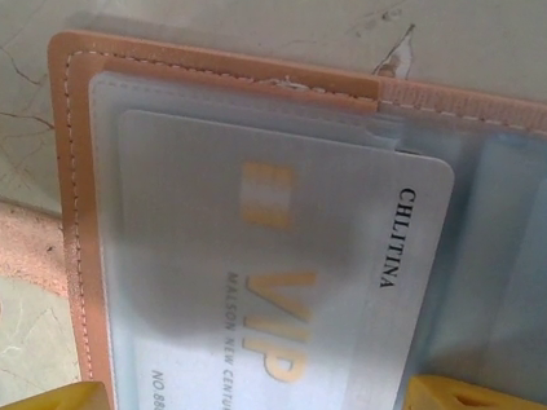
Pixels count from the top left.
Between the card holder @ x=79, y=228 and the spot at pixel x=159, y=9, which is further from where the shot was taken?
the card holder @ x=79, y=228

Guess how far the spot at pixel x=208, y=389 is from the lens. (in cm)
about 10.8 cm

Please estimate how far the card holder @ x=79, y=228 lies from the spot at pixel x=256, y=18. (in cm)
about 5.6 cm

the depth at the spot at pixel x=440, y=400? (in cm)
about 7.9 cm

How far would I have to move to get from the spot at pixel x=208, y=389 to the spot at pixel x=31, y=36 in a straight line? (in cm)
about 7.9 cm

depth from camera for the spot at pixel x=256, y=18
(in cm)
about 7.9 cm

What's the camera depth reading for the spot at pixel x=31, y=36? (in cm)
about 9.3 cm

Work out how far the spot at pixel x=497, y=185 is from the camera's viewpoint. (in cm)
about 7.5 cm

